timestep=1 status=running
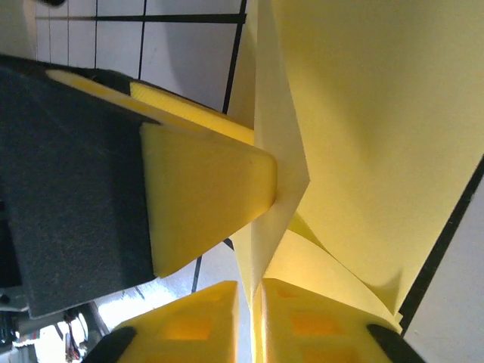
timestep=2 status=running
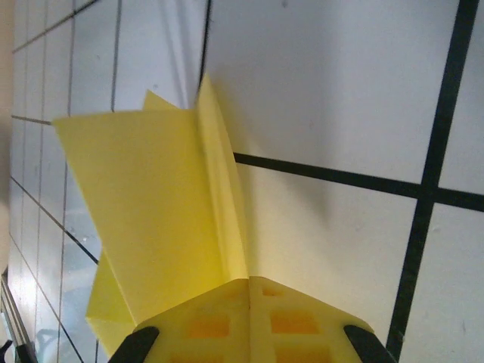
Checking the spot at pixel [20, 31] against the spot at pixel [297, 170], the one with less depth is the spot at pixel [297, 170].
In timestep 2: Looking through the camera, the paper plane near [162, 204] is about 109 millimetres away.
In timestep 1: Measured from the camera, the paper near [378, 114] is 89 millimetres away.
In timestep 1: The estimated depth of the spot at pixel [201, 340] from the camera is 60 millimetres.
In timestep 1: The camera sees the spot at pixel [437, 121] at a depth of 78 millimetres.
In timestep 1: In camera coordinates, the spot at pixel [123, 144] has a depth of 59 millimetres.
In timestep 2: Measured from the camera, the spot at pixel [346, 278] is 91 millimetres away.
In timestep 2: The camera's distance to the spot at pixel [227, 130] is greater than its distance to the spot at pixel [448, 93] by 55 millimetres.
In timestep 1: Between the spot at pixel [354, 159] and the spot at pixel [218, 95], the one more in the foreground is the spot at pixel [354, 159].
